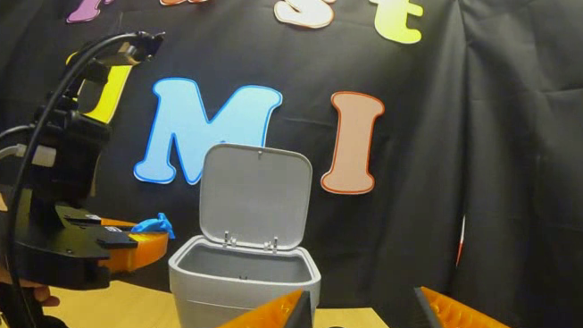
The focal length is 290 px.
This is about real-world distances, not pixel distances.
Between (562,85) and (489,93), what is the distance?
0.251 metres

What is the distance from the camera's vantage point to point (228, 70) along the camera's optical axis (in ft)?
2.336

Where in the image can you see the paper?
(155, 225)

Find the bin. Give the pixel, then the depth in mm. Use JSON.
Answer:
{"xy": [234, 293], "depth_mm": 301}

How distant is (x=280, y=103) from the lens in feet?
2.340

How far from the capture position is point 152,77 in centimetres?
67.6

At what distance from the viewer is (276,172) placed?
495 mm

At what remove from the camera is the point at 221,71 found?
709 mm

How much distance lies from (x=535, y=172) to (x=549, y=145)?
0.084 m

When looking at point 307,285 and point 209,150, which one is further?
point 209,150

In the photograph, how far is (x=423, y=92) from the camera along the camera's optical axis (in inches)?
31.04

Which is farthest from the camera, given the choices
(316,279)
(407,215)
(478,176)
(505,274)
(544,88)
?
(407,215)

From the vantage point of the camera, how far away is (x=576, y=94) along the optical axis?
14.25 inches

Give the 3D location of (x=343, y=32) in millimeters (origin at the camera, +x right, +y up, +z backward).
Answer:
(138, 463, -783)

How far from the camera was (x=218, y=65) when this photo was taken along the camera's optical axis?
71.0 centimetres

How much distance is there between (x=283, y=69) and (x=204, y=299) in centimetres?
64.7

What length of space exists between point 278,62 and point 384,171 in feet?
1.515

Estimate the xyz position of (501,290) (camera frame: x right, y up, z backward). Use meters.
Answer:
(0.510, -0.376, -0.504)

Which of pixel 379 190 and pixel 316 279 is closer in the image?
pixel 316 279
